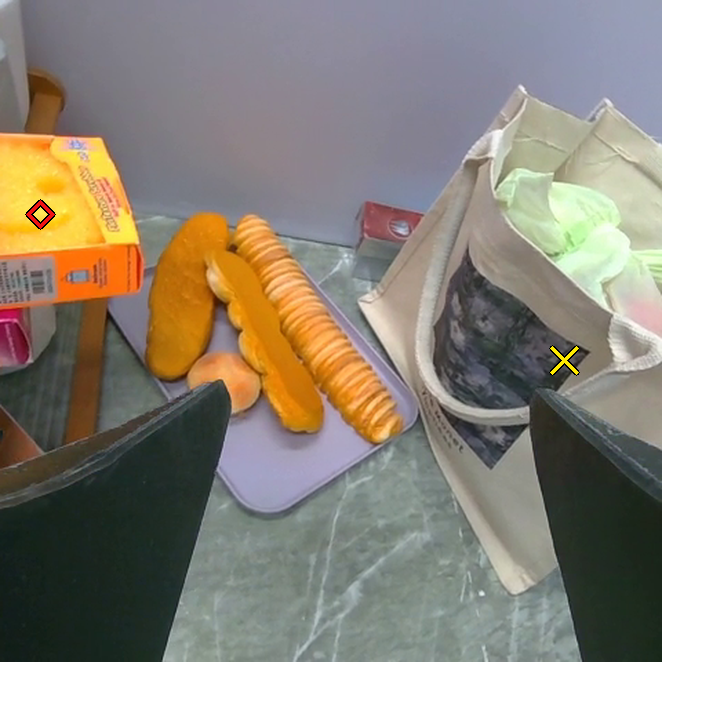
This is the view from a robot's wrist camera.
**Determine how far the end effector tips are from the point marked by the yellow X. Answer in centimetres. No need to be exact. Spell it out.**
twenty-eight centimetres

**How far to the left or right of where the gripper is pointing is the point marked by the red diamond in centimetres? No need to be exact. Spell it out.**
left nineteen centimetres

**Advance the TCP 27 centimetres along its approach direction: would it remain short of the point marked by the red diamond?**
nope

